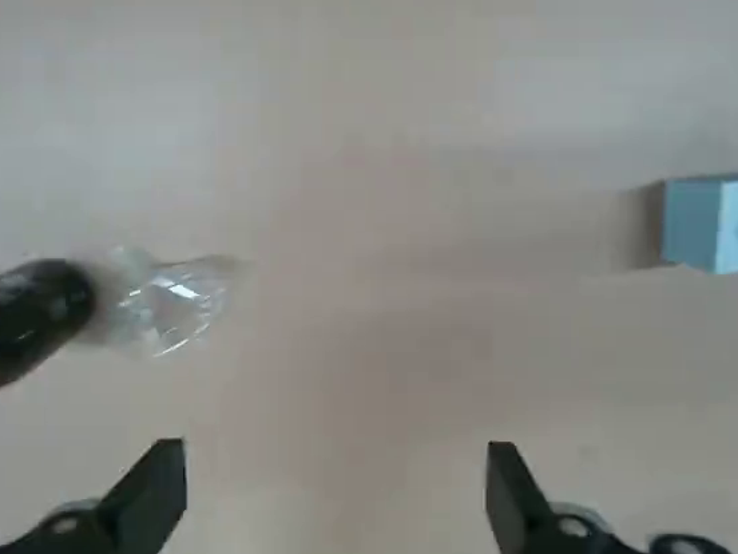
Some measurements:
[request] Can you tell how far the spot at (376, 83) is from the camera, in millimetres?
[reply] 524
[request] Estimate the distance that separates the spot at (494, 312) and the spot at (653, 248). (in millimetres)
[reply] 198
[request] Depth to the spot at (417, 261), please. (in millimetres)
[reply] 570
